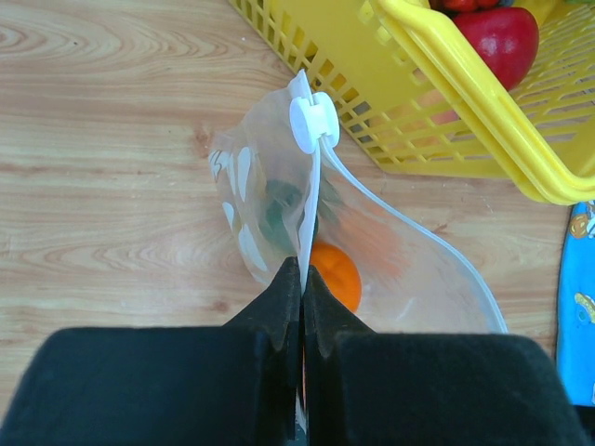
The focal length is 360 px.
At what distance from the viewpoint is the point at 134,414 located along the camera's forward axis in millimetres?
30

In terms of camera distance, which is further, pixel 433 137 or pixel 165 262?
pixel 165 262

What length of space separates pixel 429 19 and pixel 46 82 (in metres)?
0.36

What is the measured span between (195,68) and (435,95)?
26.2 cm

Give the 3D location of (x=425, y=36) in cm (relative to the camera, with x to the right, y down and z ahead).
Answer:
(5.4, -8.4, 15.9)

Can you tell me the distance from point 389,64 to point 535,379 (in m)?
0.22

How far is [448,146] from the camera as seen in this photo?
242 mm

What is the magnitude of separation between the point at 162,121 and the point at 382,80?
0.758 feet

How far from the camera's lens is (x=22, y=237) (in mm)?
343

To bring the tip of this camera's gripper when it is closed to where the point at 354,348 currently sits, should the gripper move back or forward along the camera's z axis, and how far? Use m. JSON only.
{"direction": "back", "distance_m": 0.115}

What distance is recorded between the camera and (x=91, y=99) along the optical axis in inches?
13.82

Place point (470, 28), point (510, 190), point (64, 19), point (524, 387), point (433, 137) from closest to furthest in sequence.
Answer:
point (524, 387) → point (433, 137) → point (470, 28) → point (64, 19) → point (510, 190)

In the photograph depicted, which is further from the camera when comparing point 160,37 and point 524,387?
point 160,37

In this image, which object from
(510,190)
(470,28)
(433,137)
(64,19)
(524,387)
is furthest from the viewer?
(510,190)

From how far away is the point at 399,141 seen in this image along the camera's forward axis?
0.30 meters

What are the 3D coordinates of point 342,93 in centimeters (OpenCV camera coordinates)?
(3.4, -11.4, 31.2)

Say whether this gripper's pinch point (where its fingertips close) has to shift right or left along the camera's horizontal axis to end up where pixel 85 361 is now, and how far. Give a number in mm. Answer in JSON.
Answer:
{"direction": "left", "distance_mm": 19}

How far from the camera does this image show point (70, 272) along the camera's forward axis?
13.84 inches

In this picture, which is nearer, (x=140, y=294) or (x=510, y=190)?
(x=140, y=294)

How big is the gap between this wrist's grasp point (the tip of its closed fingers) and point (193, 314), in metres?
0.26

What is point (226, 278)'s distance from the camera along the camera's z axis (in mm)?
380

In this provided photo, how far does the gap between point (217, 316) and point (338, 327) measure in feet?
1.05

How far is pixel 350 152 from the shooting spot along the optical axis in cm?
40.1

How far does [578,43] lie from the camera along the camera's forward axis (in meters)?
0.30

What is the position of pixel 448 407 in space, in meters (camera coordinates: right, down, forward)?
(0.012, 0.015, 0.030)

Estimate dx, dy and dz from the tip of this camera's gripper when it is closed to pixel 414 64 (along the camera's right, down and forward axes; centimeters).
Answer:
(6.2, -10.7, 4.8)

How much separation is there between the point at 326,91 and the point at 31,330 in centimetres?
36.4
